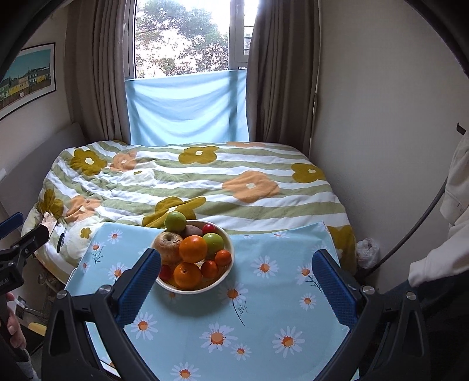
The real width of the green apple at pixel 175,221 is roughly fifty-one millimetres.
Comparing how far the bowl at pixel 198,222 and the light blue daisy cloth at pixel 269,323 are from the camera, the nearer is the light blue daisy cloth.
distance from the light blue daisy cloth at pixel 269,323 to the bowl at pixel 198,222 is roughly two hundred ninety-three millimetres
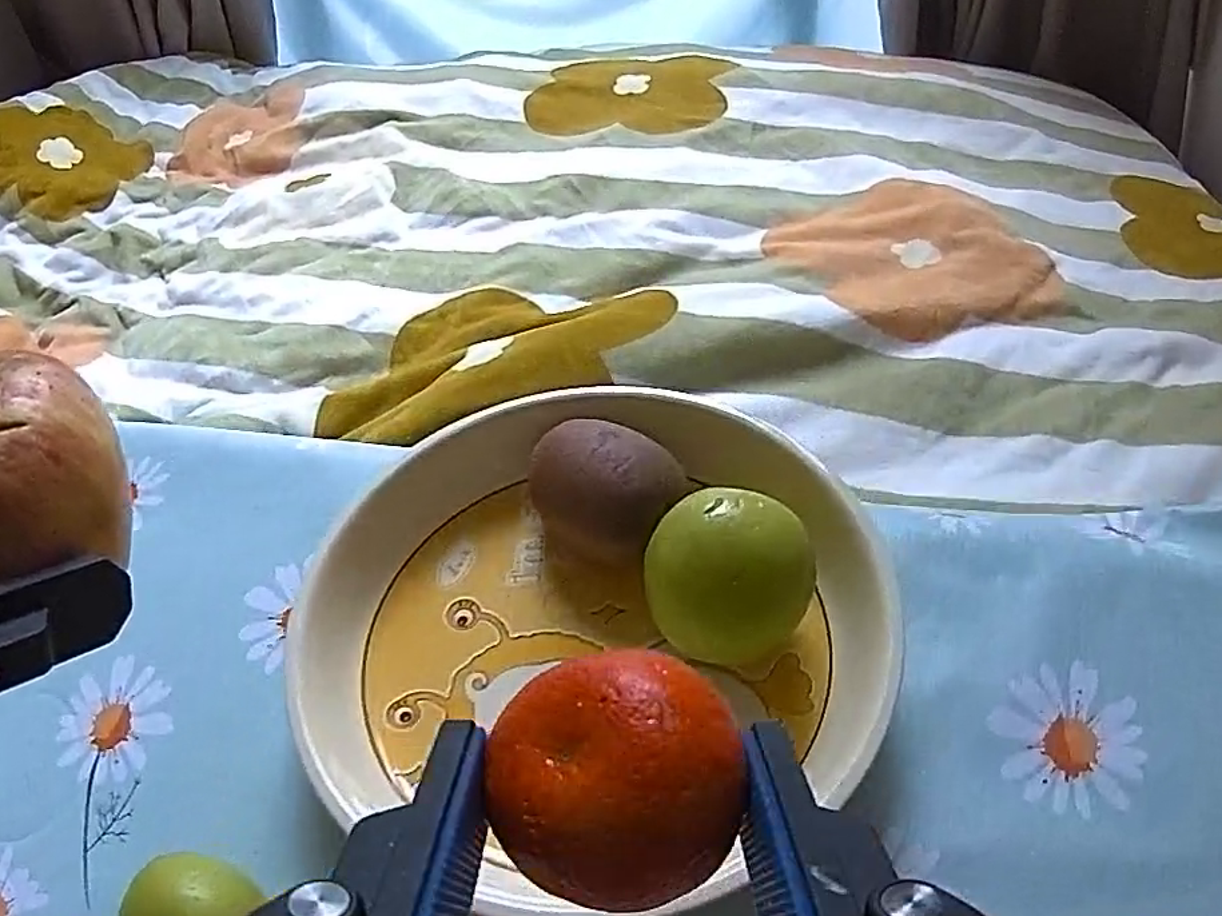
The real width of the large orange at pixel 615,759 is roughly thirty-four millimetres.
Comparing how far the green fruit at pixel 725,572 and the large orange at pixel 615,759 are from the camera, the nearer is the large orange.
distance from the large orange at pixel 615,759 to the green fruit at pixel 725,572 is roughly one hundred forty-seven millimetres
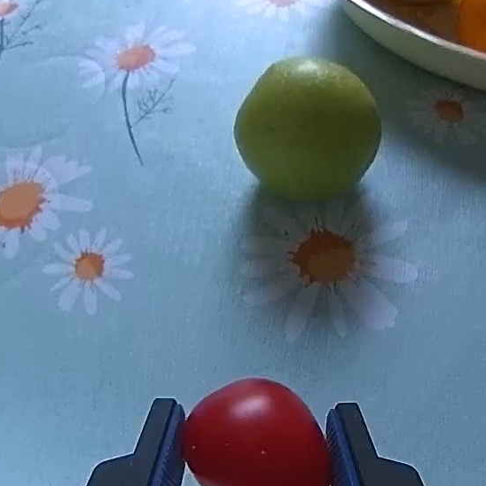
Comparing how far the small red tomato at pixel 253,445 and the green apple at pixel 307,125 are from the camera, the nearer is the small red tomato.
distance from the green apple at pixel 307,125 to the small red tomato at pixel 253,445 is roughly one hundred eleven millimetres
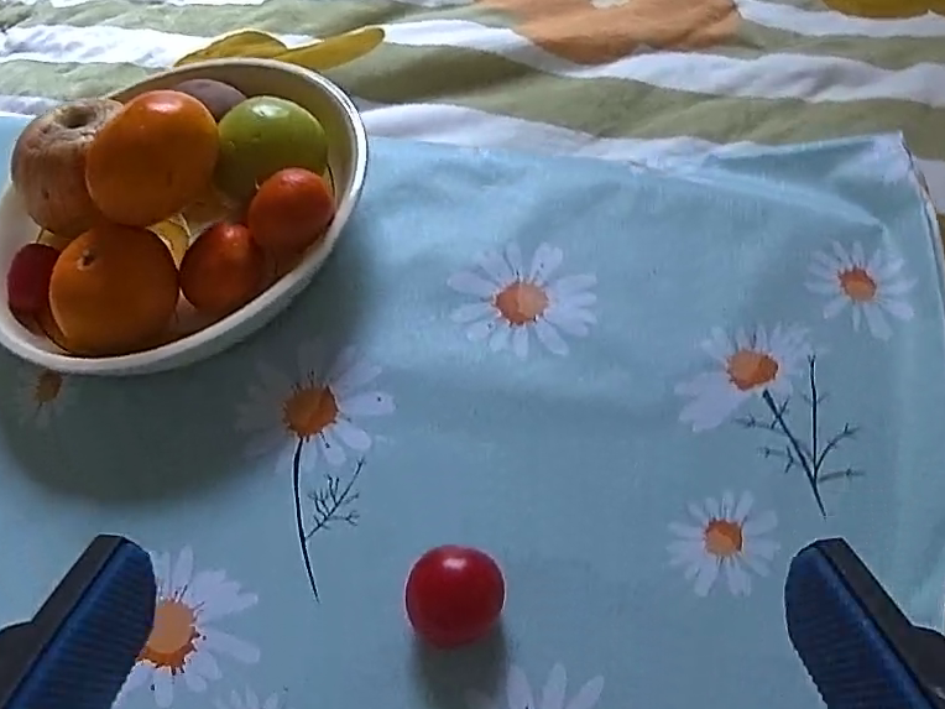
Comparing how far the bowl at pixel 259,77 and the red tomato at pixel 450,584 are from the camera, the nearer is the red tomato.
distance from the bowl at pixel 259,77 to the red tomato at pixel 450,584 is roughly two hundred seventy-nine millimetres
